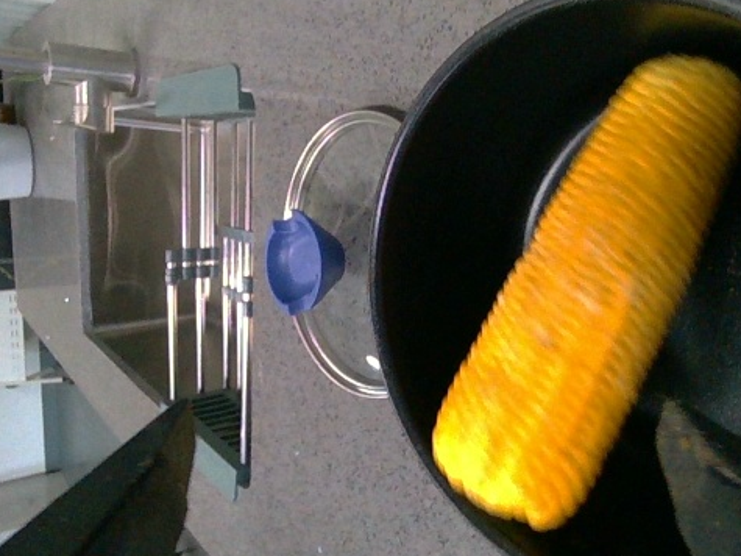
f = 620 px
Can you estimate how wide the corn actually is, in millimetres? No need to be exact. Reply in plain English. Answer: The width of the corn is 46 millimeters.
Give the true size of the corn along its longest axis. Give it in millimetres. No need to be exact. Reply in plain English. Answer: End to end, the corn spans about 148 millimeters.
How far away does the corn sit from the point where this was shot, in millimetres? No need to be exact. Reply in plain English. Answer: In this image, the depth of the corn is roughly 181 millimeters.
